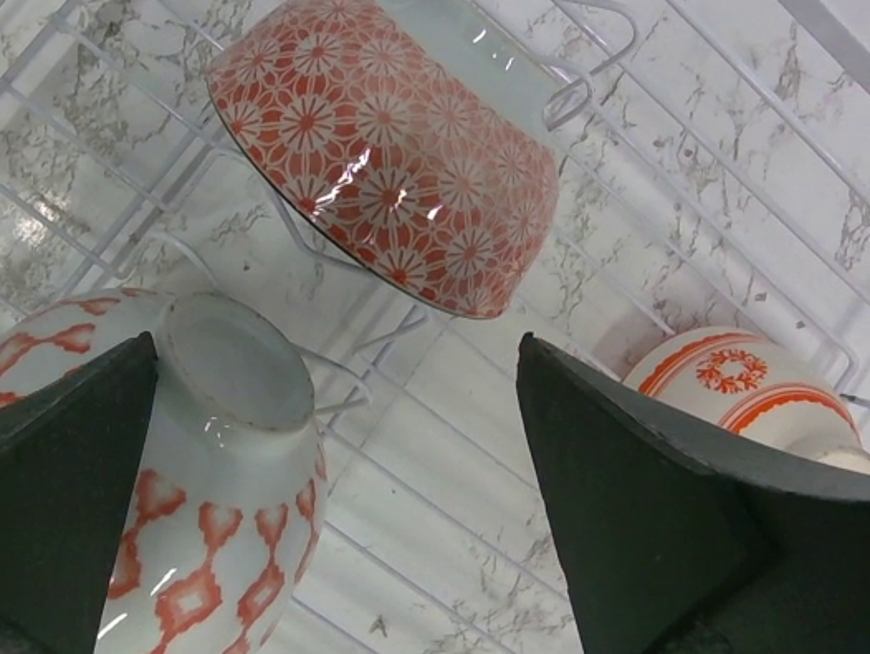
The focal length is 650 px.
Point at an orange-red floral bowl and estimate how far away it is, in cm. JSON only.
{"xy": [387, 148], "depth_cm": 14.7}
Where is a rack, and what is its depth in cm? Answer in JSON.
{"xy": [15, 148], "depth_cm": 24.7}
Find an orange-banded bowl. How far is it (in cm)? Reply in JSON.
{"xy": [735, 379], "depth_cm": 24.8}
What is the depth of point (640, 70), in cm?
29.5
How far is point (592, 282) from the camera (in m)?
0.295
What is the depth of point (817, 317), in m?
0.318
